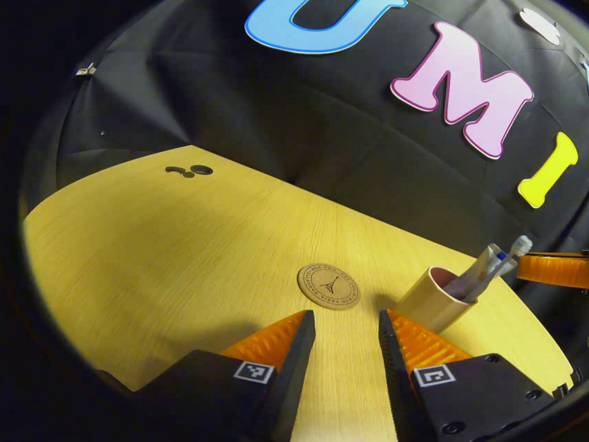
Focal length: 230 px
From the round coaster at (329, 286), how far is the cup at (429, 300)?
[a] 20.1 centimeters
[b] 8.1 centimeters
[c] 12.8 centimeters
Answer:
[c] 12.8 centimeters
Can you estimate how far the spot at pixel (417, 152) is from the toothpaste at (476, 273)?
[a] 159.4 centimeters
[b] 36.2 centimeters
[c] 17.2 centimeters
[d] 75.9 centimeters
Answer:
[b] 36.2 centimeters
From the spot at pixel (365, 240), how far is the spot at pixel (359, 90)?
[a] 36.2 centimeters
[b] 71.3 centimeters
[c] 140.8 centimeters
[d] 18.3 centimeters
Answer:
[a] 36.2 centimeters
Quick one: the toothpaste at (476, 273) nearer the lens than the round coaster at (329, 286)?
[a] No
[b] Yes
Answer:
[b] Yes
what's the real distance the spot at pixel (455, 246) to the spot at pixel (346, 101)
[a] 58.2 centimeters
[b] 36.6 centimeters
Answer:
[a] 58.2 centimeters
What is the depth value of the cup at (429, 300)?
[a] 7.1 centimeters
[b] 11.9 centimeters
[c] 4.3 centimeters
[d] 19.8 centimeters
Answer:
[d] 19.8 centimeters
i need the depth for the spot at pixel (270, 317)
[a] 20.7 centimeters
[b] 32.5 centimeters
[c] 51.0 centimeters
[d] 80.2 centimeters
Answer:
[a] 20.7 centimeters
